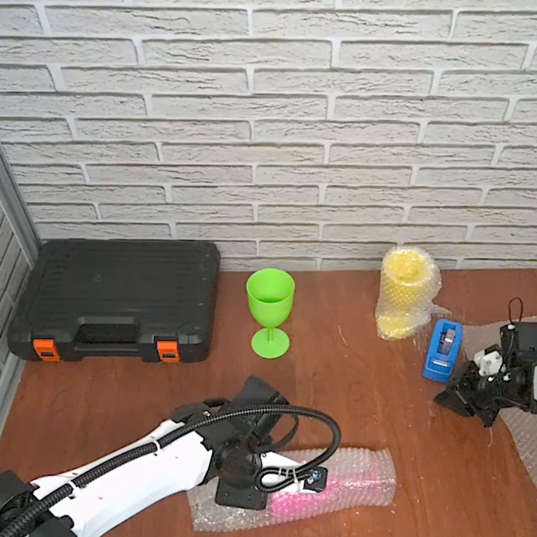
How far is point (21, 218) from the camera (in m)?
1.12
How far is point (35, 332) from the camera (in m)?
1.03
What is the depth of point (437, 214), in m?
1.16
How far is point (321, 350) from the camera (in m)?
1.11
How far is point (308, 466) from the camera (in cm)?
74.3
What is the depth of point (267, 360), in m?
1.09
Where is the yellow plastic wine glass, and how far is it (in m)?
(406, 272), 1.053 m
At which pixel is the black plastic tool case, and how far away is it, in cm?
(84, 297), 109.9 cm
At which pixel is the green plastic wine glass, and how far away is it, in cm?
(270, 292), 103.3 cm
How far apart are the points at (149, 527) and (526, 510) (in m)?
0.60
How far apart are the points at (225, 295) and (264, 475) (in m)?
0.54
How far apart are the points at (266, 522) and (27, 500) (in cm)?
44.7
